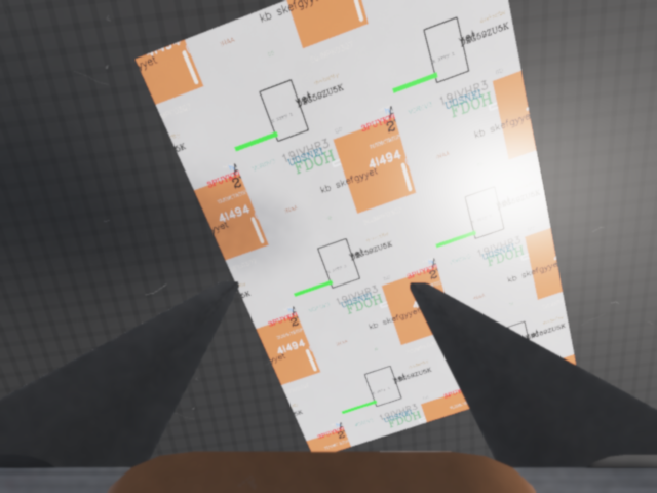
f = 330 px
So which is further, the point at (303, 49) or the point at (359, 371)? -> The point at (359, 371), by depth.
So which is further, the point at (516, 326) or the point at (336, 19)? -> The point at (516, 326), by depth.
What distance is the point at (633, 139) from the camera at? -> That's 8 inches.
